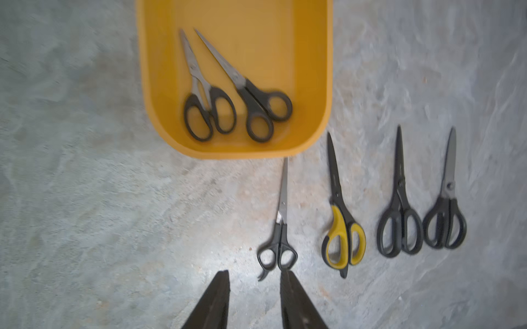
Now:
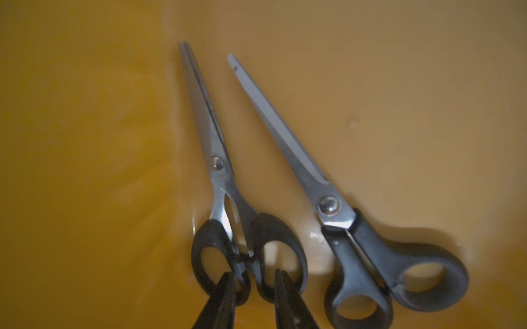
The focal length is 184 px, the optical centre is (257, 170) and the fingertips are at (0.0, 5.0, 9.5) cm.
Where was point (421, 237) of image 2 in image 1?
[272, 90]
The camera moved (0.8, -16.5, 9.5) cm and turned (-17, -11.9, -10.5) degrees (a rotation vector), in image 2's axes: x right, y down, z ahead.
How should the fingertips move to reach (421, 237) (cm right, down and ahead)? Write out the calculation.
In image 1: (272, 90)
Lens distortion: small, but non-square pixels can throw off triangulation
Depth by eye ~ 8.5 cm
Right of the camera ~ 7.6 cm
Down from the camera ~ 2.9 cm
Offset = (right, down, depth) - fingertips = (7.6, 2.9, 8.5) - (0.0, 5.0, 9.5) = (7.6, -2.1, -1.0) cm
Between the fingers? no
